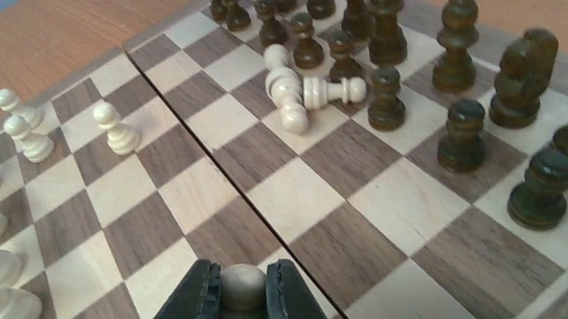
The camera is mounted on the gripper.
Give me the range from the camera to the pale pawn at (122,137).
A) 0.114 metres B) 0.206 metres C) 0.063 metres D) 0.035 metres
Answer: B
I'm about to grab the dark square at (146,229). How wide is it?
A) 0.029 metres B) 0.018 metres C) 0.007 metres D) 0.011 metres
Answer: A
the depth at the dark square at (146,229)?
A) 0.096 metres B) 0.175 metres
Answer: B
